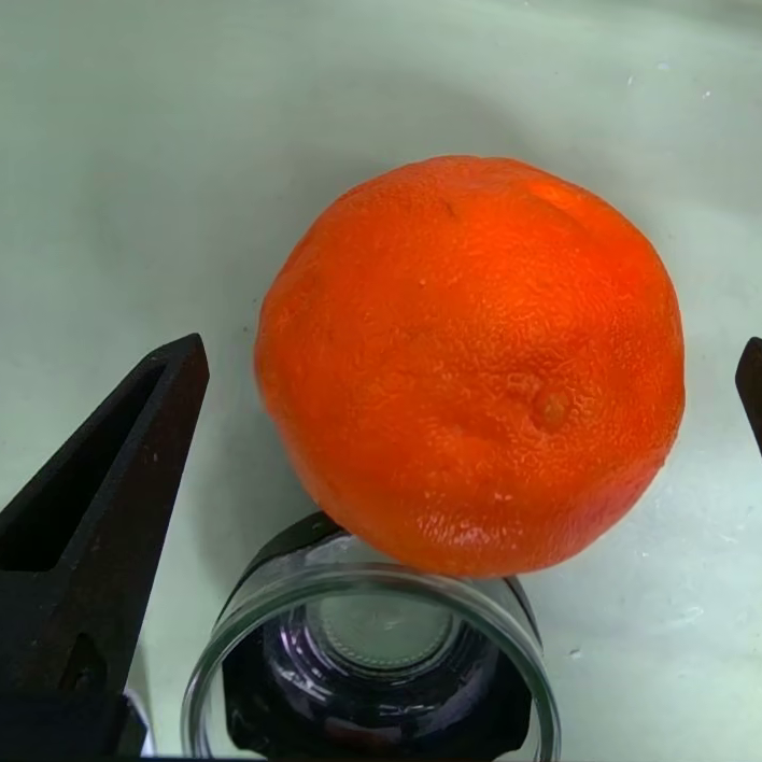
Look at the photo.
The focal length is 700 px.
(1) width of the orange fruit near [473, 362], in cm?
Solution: ~6.6 cm.
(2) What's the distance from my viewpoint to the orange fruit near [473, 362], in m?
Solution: ~0.095 m.
